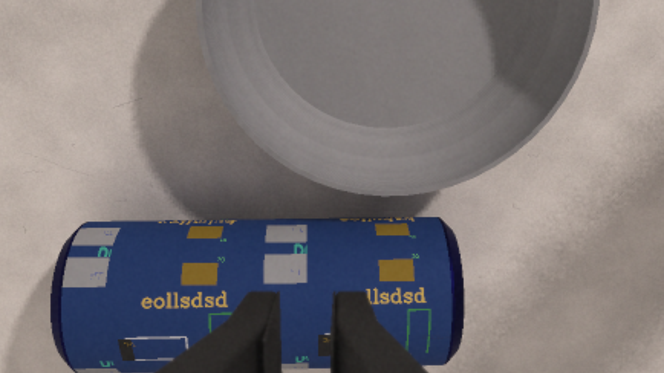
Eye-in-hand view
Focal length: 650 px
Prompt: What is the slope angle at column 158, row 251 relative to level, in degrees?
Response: About 69 degrees.

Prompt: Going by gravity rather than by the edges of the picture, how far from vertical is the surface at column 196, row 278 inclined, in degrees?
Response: About 42 degrees.

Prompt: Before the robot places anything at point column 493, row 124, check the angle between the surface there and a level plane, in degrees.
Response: About 59 degrees.

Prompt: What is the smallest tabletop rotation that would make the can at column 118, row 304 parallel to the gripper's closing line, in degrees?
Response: About 1 degree.

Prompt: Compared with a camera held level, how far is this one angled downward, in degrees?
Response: About 62 degrees.

